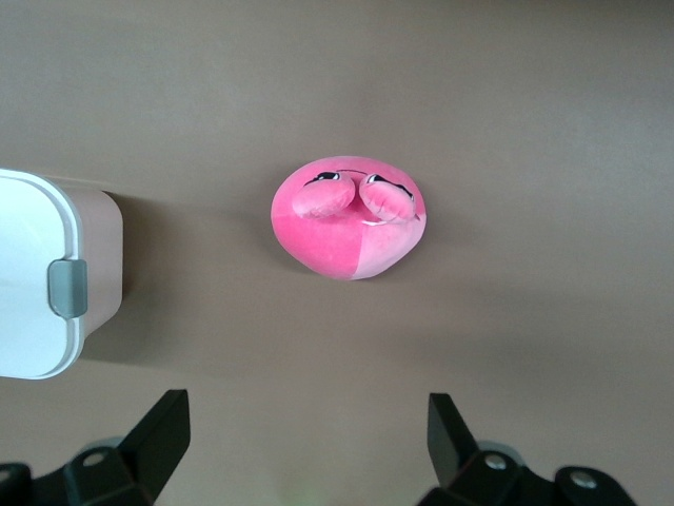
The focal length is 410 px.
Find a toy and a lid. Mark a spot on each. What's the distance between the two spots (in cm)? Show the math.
Toy: pixel (348, 213), depth ≈ 41.7 cm
Lid: pixel (43, 269), depth ≈ 43.4 cm
Gap across the image ≈ 33.2 cm
Depth gap = 43.4 - 41.7 = 1.7 cm
Straight-line distance = √(gap across the image² + depth gap²) = √(33.2² + 1.7²) = 33.2 cm
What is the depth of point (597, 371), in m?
0.595
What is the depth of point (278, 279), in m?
0.585
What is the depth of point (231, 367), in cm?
61.2
